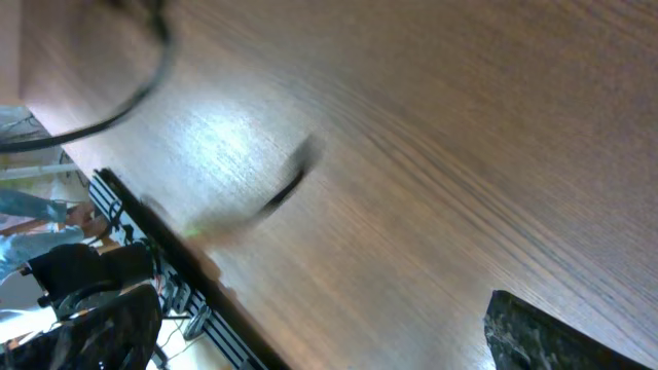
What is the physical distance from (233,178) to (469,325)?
31.7cm

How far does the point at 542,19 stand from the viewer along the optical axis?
244mm

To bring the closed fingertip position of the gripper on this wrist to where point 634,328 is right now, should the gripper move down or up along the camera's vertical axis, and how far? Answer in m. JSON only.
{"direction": "down", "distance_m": 0.073}

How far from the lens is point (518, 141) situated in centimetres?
26.5

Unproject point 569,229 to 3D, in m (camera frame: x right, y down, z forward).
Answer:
(0.190, 0.036, 0.258)

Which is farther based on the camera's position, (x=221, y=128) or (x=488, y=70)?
(x=221, y=128)

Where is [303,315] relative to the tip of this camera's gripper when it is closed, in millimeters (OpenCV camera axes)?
(-28, 129, 321)

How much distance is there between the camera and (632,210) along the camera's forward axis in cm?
23.7

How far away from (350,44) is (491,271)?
9.76 inches

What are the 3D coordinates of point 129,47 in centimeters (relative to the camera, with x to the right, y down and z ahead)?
(-30.0, -20.8, 50.3)

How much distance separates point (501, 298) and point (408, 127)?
0.236 metres

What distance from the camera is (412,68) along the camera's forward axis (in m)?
0.298

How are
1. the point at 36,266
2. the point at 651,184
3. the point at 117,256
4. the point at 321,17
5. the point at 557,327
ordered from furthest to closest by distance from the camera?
1. the point at 117,256
2. the point at 36,266
3. the point at 321,17
4. the point at 651,184
5. the point at 557,327

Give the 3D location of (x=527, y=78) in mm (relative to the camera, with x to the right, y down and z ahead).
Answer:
(156, -81, 255)

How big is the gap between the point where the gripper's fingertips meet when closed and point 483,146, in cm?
23.7

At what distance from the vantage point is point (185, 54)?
0.443 metres

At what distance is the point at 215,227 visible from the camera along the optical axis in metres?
0.473

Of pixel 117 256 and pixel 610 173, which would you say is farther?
pixel 117 256

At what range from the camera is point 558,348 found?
0.067m

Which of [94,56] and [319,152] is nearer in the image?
[319,152]

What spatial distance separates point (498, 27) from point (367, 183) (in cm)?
17.3

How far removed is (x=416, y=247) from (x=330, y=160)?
0.124m

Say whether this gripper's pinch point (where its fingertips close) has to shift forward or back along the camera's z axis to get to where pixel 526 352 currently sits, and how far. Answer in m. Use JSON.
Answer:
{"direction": "back", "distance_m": 0.017}

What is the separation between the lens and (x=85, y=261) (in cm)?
42.5

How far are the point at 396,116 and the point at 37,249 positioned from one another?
179.9 centimetres

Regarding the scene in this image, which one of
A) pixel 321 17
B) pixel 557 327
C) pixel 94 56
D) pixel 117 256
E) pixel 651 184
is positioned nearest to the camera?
pixel 557 327

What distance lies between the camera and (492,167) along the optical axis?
278 mm
